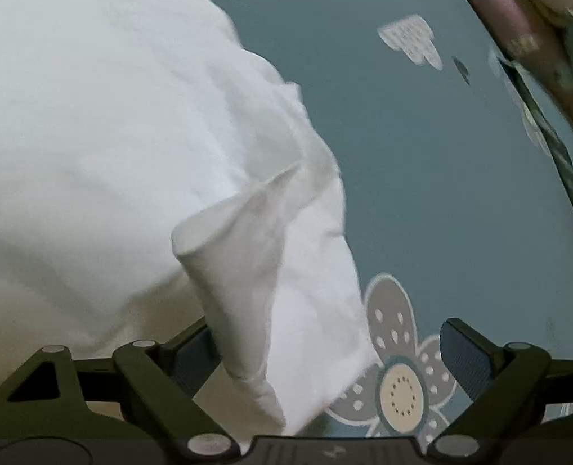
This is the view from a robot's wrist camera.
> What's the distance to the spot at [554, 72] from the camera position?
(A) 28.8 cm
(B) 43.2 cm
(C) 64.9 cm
(C) 64.9 cm
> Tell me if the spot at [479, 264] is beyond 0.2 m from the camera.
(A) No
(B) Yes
(B) Yes
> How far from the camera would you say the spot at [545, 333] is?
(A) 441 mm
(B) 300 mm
(A) 441 mm
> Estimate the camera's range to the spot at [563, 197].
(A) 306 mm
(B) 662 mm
(B) 662 mm
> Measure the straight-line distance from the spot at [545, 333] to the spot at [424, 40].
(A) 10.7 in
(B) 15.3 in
(B) 15.3 in
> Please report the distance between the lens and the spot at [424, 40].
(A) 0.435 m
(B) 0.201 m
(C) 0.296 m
(A) 0.435 m
